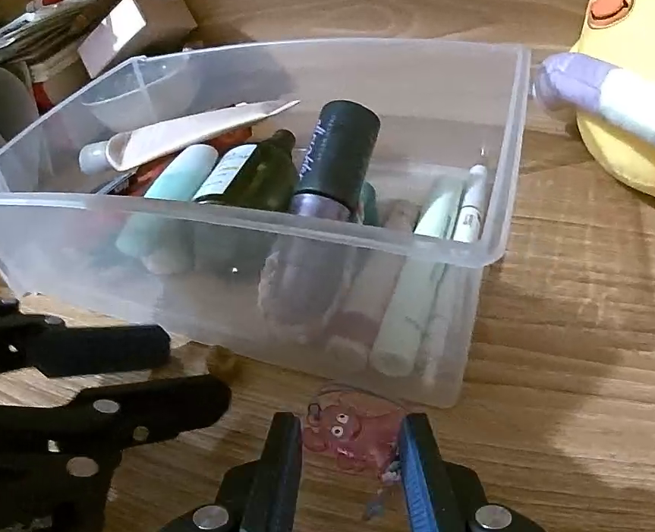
Find the distance between the spot at pixel (423,121) and the camera. [metres] 0.245
What is the distance between the camera and the spot at pixel (495,451)? [metres] 0.133
Estimate the distance that separates the spot at pixel (45,373) and the spot at pixel (225,394). [metres] 0.068
Pick the farther one: the spot at pixel (434,226) or the spot at pixel (225,394). spot at pixel (434,226)
How far is the spot at pixel (45,373) from me, looking through this camera? [metres] 0.142
Calculate the distance from the spot at pixel (83,104) to the spot at pixel (423,121). [metres] 0.208
How far away from the viewer does the spot at pixel (83,104) sit? [metres] 0.256
